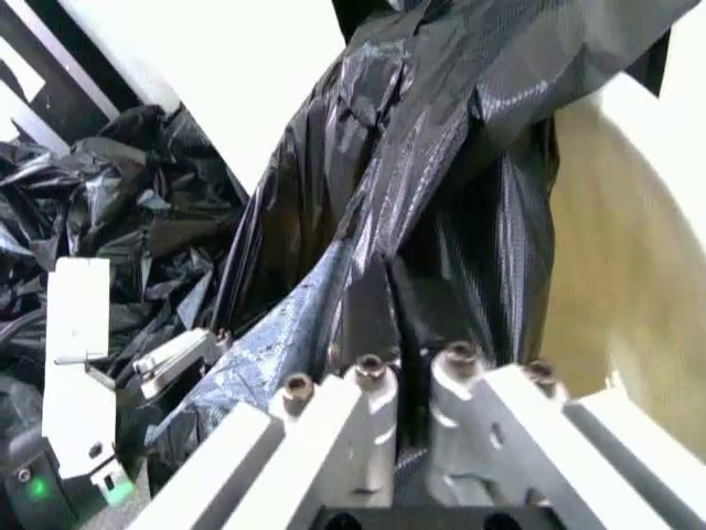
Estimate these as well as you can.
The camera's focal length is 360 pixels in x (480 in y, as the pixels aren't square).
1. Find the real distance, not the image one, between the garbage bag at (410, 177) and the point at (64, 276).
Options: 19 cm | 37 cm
19 cm
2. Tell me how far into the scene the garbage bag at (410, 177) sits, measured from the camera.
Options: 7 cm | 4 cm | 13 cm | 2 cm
13 cm
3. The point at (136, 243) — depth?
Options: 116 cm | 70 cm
70 cm
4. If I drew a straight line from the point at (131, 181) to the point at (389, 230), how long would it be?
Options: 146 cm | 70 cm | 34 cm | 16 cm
70 cm
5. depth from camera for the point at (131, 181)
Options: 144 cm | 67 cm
67 cm
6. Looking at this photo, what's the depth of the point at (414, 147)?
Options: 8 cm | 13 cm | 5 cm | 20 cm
13 cm
